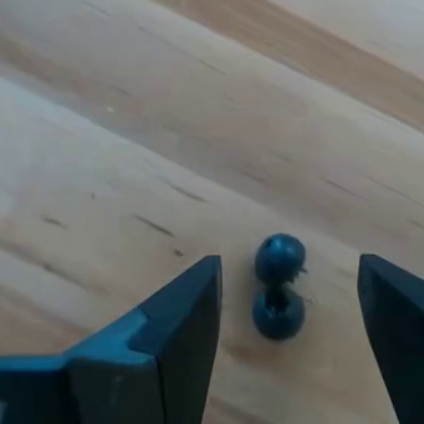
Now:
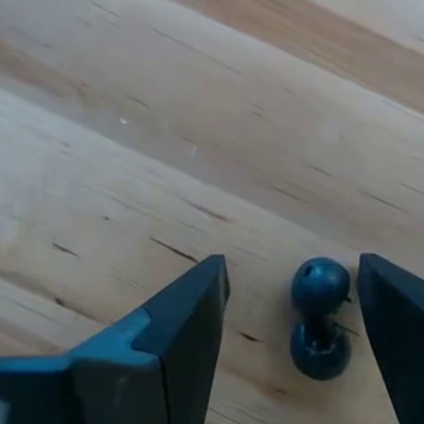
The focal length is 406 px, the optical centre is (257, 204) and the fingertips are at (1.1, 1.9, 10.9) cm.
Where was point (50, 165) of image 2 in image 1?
[43, 147]
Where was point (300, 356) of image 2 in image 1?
[260, 319]
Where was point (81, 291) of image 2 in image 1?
[67, 258]
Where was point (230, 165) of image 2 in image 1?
[207, 152]
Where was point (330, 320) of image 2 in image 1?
[286, 287]
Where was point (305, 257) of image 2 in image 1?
[268, 233]
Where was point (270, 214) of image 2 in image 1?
[240, 196]
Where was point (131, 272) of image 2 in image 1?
[114, 244]
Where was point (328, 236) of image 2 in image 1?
[292, 216]
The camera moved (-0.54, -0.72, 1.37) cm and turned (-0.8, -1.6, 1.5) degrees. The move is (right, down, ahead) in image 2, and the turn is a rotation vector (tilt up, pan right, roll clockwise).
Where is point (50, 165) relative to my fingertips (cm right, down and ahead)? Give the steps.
In image 1: (43, 147)
Lens distortion: small
Corrected for the turn = (43, 147) rotated by (0.8, 1.6, -1.5) degrees = (55, 147)
Shift in y = 147 - 165 = -18 px
Pixels from centre = 147 - 204 = -57 px
Depth = (focal length × move down - pixels from centre × move ahead) / shift = (406 × (-0.72) - (-57) × 1.37) / (-18) = (-292.32 - (-78.09)) / (-18) = -214.23 / (-18) = 11.9 cm
Right of the camera = (x - centre x) × depth / focal length = (50 - 257) × 11.9 / 406 = -6.1 cm
Down from the camera = (y - centre y) × depth / focal length = (165 - 204) × 11.9 / 406 = -1.1 cm
From the fingertips = (right, down, depth) - fingertips = (-6.1, -1.1, 11.9) - (1.1, 1.9, 10.9) = (-7.2, -3.0, 1.0) cm
Between the fingers? no
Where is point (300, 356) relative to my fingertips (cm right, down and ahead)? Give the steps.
In image 1: (260, 319)
Lens distortion: small
Corrected for the turn = (260, 319) rotated by (0.8, 1.6, -1.5) degrees = (274, 313)
Shift in y = 313 - 356 = -43 px
Pixels from centre = 313 - 204 = 109 px
Depth = (focal length × move down - pixels from centre × move ahead) / shift = (406 × (-0.72) - 109 × 1.37) / (-43) = (-292.32 - 149.33) / (-43) = -441.65 / (-43) = 10.3 cm
Right of the camera = (x - centre x) × depth / focal length = (300 - 257) × 10.3 / 406 = 1.1 cm
Down from the camera = (y - centre y) × depth / focal length = (356 - 204) × 10.3 / 406 = 3.9 cm
From the fingertips = (right, down, depth) - fingertips = (1.1, 3.9, 10.3) - (1.1, 1.9, 10.9) = (0.0, 2.0, -0.6) cm
Between the fingers? maybe
